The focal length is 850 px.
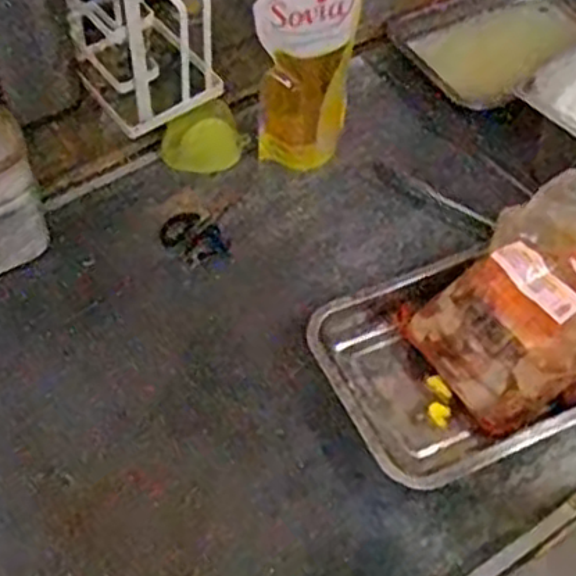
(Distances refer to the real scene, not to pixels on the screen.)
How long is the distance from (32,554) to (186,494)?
0.145 m

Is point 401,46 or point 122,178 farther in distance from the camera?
point 401,46

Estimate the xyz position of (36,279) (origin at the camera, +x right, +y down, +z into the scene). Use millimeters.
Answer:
(-269, -9, 896)

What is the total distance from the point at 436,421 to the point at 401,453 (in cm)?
5.5

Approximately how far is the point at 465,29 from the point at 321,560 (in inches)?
30.32

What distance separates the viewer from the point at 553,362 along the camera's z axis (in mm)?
793

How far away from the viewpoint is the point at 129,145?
98.8 centimetres

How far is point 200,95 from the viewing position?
93.2 cm

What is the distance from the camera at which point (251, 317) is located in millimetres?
899

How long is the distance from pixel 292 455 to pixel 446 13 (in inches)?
27.95

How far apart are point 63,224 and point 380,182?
0.370m

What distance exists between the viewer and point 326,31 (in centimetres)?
89.8

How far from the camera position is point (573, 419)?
811mm

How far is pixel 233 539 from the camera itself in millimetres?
768

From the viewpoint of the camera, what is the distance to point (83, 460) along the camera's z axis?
808 millimetres

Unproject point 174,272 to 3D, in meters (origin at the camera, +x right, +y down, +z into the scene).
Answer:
(-0.126, -0.017, 0.933)

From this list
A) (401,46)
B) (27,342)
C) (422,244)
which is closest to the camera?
(27,342)

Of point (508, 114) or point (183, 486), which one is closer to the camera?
point (183, 486)

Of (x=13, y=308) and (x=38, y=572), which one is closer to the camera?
(x=38, y=572)

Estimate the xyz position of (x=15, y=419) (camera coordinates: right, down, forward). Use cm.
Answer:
(-26.4, 12.8, 81.7)

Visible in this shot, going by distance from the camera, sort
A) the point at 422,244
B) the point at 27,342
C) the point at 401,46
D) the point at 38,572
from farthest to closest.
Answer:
1. the point at 401,46
2. the point at 422,244
3. the point at 27,342
4. the point at 38,572

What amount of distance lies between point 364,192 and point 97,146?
31.4 centimetres

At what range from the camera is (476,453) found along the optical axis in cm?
81.0
